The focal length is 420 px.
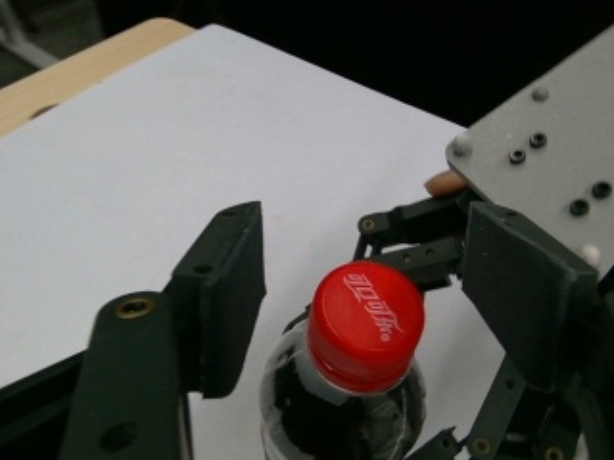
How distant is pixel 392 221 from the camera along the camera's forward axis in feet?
0.660

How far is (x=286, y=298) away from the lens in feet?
1.094

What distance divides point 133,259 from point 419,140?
32.3 cm

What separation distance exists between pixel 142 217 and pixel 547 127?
1.066 feet

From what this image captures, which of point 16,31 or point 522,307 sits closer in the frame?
point 522,307

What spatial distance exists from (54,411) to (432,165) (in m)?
0.428

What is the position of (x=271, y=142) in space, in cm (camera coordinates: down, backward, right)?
(-9.2, -44.4, -3.7)

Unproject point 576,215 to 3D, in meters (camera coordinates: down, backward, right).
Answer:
(-0.005, -0.126, 0.086)

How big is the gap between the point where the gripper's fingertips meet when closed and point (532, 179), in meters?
0.065

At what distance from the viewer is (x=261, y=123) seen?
46.3 cm

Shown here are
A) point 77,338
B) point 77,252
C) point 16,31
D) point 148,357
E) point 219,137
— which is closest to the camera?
point 148,357

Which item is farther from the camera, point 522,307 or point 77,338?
point 77,338

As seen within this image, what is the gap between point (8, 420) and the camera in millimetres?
68

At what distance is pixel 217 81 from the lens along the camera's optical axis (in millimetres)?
503

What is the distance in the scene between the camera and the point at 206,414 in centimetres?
27.7

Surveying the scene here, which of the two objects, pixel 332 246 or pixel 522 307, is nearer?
pixel 522 307

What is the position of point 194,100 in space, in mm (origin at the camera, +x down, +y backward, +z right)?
(-146, -476, -125)

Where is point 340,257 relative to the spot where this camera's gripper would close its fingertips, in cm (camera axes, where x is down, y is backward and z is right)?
(1.8, -25.0, 1.1)

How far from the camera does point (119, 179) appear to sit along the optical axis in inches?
15.54

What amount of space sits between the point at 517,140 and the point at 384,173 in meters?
0.295

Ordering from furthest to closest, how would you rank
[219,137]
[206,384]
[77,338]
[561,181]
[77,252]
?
[219,137] > [77,252] > [77,338] > [561,181] > [206,384]

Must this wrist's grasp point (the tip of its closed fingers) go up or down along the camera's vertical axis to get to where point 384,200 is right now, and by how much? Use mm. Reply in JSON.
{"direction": "up", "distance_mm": 36}

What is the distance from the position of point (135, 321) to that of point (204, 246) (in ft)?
0.080

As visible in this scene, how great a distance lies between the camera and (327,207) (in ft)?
1.298

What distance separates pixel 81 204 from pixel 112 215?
1.20 inches

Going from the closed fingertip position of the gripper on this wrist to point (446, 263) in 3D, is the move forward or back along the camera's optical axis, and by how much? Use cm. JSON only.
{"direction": "forward", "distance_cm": 6.4}

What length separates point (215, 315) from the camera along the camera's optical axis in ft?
0.262
